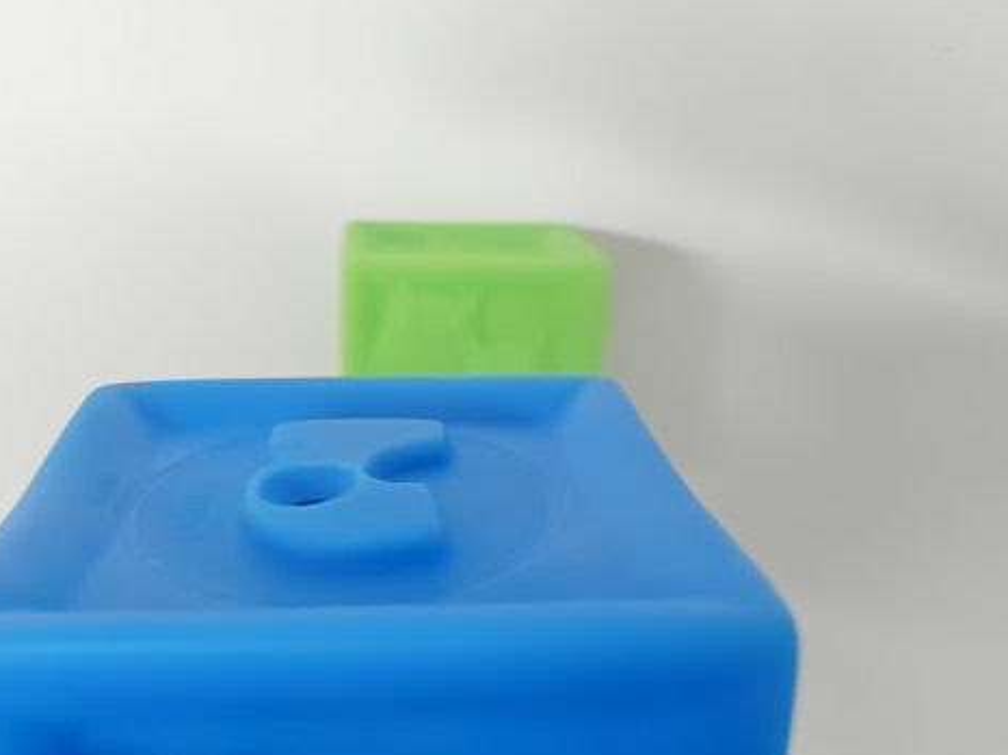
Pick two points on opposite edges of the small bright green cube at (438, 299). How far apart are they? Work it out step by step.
Real size ≈ 5.2 cm
Opposite edges: (345, 299), (606, 299)
Size in the image = 606 − 345 = 261 px
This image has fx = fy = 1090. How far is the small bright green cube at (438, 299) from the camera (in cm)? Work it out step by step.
Distance = focal length × real size / size in the image = 1090 × 5.2 / 261 = 21.7 cm
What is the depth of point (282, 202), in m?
0.261
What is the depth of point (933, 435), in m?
0.278
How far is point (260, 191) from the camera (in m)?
0.261
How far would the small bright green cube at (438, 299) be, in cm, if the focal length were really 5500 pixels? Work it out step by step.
Distance = focal length × real size / size in the image = 5500 × 5.2 / 261 = 109.6 cm
